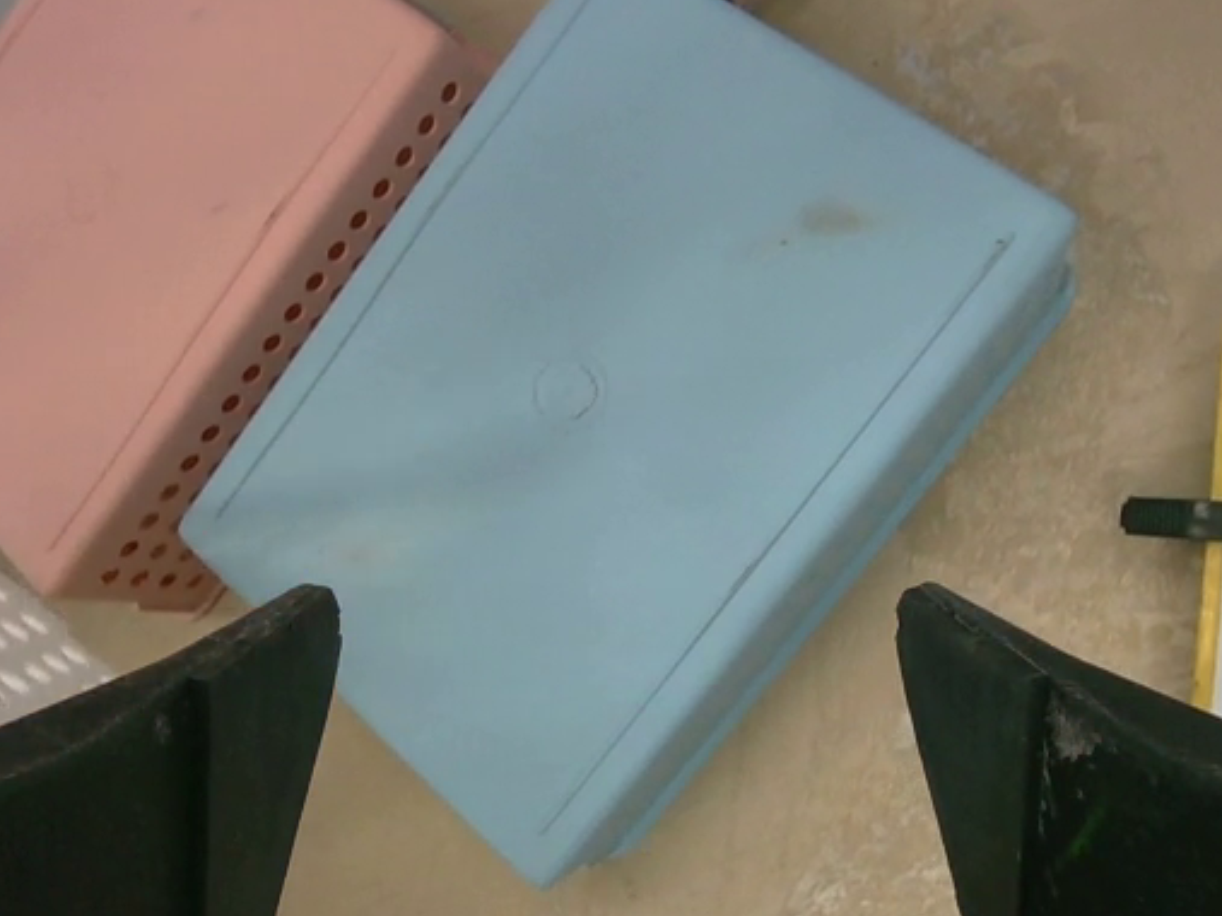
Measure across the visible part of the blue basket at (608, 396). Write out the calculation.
Actual size: about 26.3 cm
Edges: (366, 722), (863, 85)
Size in the image = sqrt((863 - 366)^2 + (722 - 85)^2) = 808 px
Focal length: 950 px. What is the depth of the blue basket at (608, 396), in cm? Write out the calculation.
Depth = focal length * actual size / size in the image = 950 * 26.3 / 808 = 30.9 cm
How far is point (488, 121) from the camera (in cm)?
32.8
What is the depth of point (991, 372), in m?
0.316
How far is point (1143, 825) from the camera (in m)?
0.080
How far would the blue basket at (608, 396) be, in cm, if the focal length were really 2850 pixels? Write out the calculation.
Depth = focal length * actual size / size in the image = 2850 * 26.3 / 808 = 92.8 cm
